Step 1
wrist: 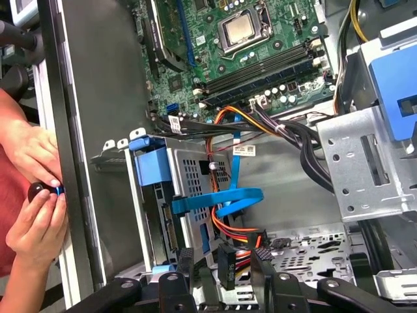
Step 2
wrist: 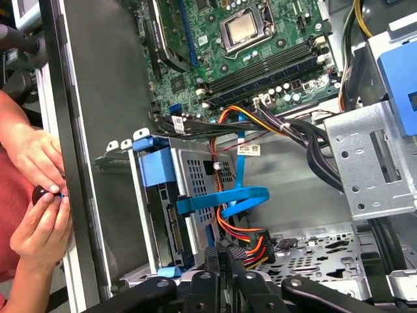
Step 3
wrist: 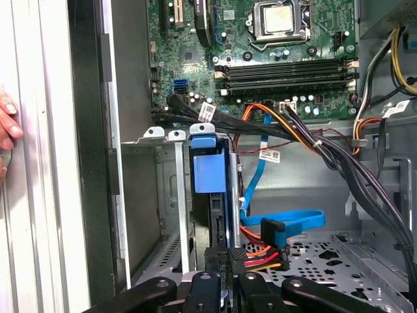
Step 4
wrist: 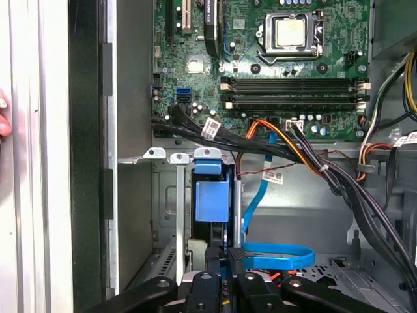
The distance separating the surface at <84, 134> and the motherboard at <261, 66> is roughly 21.7cm.
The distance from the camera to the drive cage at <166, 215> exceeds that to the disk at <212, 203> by 15.9cm.
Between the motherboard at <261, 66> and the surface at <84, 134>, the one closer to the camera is the surface at <84, 134>.
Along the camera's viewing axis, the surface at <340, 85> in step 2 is 27.6cm out.
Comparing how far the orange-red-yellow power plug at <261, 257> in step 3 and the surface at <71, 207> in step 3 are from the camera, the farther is the surface at <71, 207> in step 3.
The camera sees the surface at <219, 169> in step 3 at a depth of 18.0cm.
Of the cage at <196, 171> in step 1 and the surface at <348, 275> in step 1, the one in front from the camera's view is the surface at <348, 275> in step 1.
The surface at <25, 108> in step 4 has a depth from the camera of 34.4cm.
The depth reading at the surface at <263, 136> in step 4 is 29.0cm.
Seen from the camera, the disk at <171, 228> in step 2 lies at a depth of 21.2cm.
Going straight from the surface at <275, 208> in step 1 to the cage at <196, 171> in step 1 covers 13.1cm.
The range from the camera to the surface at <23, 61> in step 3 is 36.2cm.
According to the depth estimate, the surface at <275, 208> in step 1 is 32.8cm from the camera.
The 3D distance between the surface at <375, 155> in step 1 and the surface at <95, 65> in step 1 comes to 29.0cm.
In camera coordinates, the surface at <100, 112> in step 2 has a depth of 27.5cm.
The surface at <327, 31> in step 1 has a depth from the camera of 29.9cm.
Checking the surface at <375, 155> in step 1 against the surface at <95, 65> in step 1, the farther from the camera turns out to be the surface at <95, 65> in step 1.
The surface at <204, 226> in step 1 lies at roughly 24.6cm from the camera.
